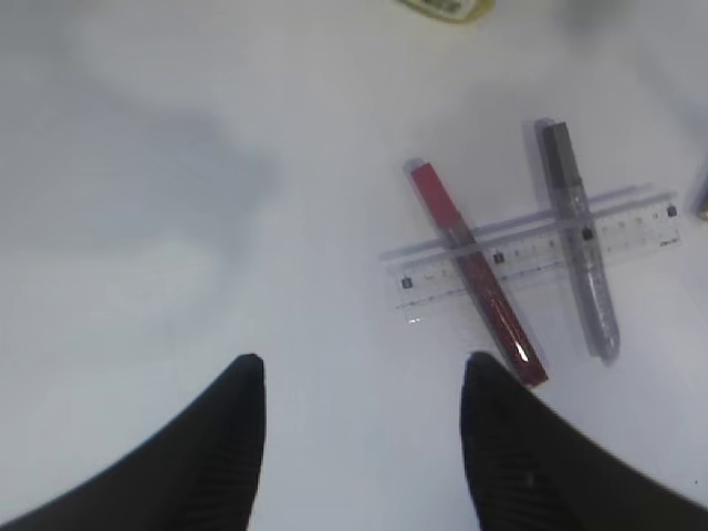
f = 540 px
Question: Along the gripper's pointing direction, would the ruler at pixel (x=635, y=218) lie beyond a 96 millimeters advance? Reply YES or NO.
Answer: YES

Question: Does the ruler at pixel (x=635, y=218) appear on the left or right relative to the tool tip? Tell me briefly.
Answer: Right, judging by the image.

